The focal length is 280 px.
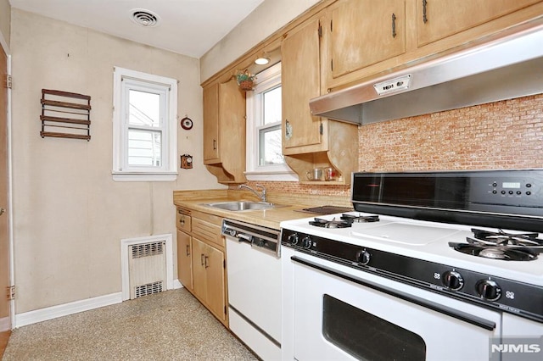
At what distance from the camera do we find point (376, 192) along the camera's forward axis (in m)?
1.75

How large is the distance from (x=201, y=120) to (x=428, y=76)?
264 centimetres

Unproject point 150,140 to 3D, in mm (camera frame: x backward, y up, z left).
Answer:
(-3025, 443, 1329)

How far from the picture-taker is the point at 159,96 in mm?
3092

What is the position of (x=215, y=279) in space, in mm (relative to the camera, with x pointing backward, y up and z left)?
(-2223, -798, 456)

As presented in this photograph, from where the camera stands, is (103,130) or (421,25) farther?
(103,130)

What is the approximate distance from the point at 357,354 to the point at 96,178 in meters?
2.65

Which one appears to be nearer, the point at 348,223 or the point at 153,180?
the point at 348,223

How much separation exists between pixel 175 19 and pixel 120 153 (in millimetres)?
1389

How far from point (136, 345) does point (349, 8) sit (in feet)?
8.83

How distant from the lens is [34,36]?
2.38 m

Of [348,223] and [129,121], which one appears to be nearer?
[348,223]

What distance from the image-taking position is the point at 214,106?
10.1ft

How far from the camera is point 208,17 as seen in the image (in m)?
2.47

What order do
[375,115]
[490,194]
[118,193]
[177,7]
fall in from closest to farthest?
1. [490,194]
2. [375,115]
3. [177,7]
4. [118,193]

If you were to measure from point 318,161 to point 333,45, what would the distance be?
883mm

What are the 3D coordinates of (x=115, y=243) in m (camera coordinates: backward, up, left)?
(-2.74, -0.63, 1.55)

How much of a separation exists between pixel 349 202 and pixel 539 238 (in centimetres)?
104

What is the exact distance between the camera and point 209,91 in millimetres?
3168

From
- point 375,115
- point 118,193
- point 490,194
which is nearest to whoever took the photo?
point 490,194

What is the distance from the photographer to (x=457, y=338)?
84 cm

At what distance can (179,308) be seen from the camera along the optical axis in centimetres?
259

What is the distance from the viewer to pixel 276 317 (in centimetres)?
159
